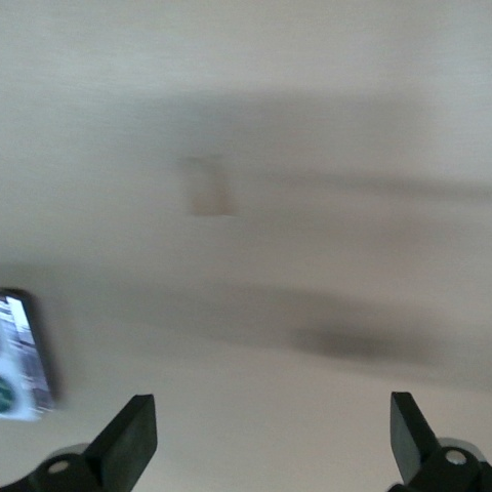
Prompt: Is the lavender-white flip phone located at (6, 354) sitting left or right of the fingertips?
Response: left

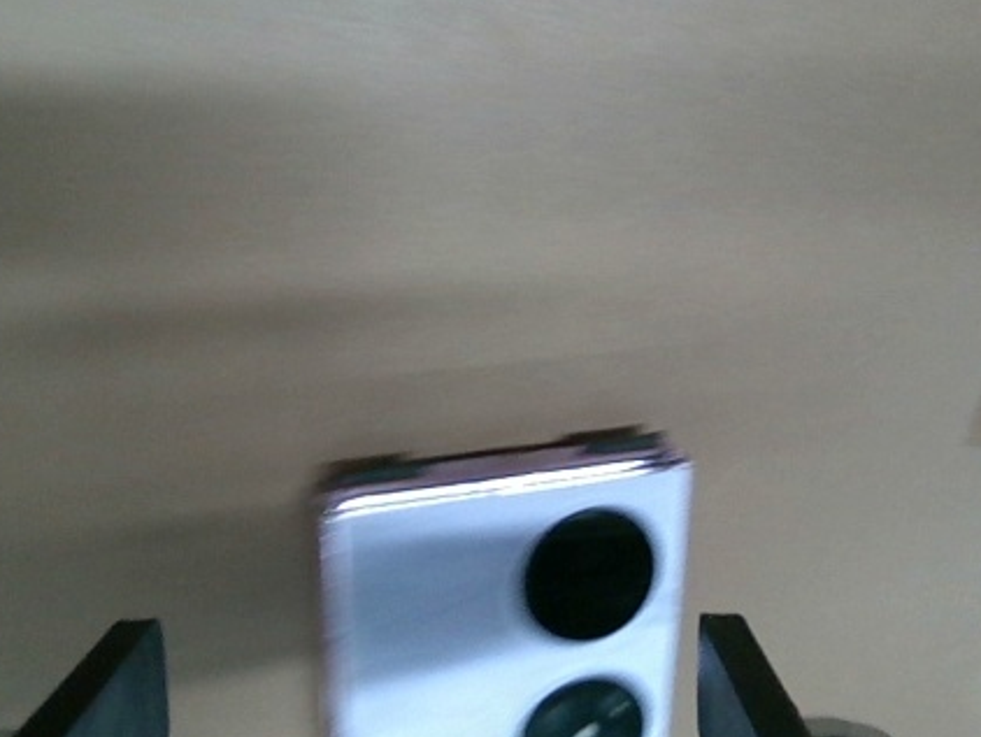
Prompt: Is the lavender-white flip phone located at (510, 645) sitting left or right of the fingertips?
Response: right

